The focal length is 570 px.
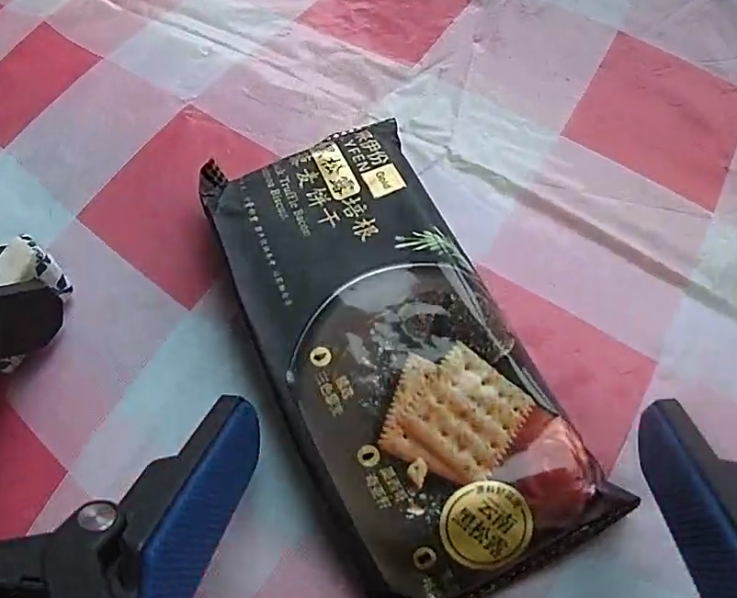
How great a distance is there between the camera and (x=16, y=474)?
0.416 ft

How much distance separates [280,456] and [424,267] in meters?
0.056

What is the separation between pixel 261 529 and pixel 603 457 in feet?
0.271

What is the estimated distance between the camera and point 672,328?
13.9cm

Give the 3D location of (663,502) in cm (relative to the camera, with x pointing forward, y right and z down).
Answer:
(9.2, 5.5, 4.0)

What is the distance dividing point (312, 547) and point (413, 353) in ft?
0.166

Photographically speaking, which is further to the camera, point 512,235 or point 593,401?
point 512,235

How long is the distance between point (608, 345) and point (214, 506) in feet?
0.339

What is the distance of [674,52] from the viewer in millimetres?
168

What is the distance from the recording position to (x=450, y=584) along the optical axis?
0.102 m

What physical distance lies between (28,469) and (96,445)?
0.078 feet

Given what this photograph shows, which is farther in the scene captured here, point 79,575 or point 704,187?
point 704,187

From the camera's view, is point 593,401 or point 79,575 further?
point 593,401

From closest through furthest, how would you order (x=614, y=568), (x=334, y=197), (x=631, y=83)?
(x=614, y=568), (x=334, y=197), (x=631, y=83)

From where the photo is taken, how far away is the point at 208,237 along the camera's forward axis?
0.515 ft

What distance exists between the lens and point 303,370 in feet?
0.403

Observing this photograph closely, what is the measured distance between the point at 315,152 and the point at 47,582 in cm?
12.3

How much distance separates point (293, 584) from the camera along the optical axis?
0.116 meters

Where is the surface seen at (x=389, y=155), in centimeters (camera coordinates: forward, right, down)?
(15.1, 0.5, -3.9)

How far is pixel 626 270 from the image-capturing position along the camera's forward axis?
14.7cm

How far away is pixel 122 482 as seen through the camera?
127mm

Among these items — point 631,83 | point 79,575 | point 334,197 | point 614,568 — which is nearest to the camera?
point 79,575

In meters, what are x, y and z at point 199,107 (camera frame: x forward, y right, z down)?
(0.181, -0.059, -0.064)
